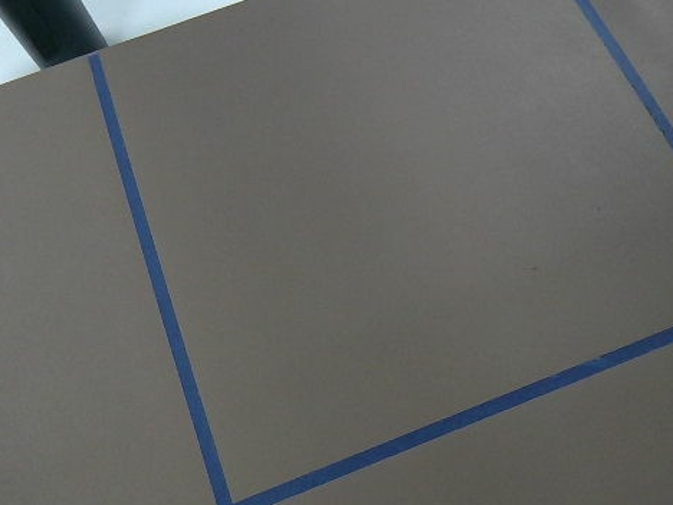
- What is the distance between the camera and the surface at (623, 284)?
Options: 0.464 m | 1.558 m | 2.853 m | 0.850 m
- 0.464 m
- What is the distance between the camera and the surface at (357, 125)?
Options: 0.182 m | 0.537 m | 0.922 m | 0.313 m
- 0.537 m
- What is the distance between the camera and the surface at (281, 370)?
Options: 0.058 m | 0.465 m | 0.232 m | 0.115 m
- 0.465 m
- What is the distance between the camera and the surface at (388, 443)?
Options: 0.206 m | 0.437 m | 0.927 m | 0.097 m
- 0.437 m
- What is the distance between the camera and the surface at (124, 344)?
Options: 2.150 m | 0.484 m | 4.535 m | 1.020 m
- 0.484 m
- What is the distance between the camera and the surface at (505, 127)?
Options: 2.532 m | 1.152 m | 0.524 m | 0.238 m
- 0.524 m
- I want to know how far the surface at (587, 297) is from the camera.
Options: 0.463 m | 0.324 m | 0.662 m
- 0.463 m
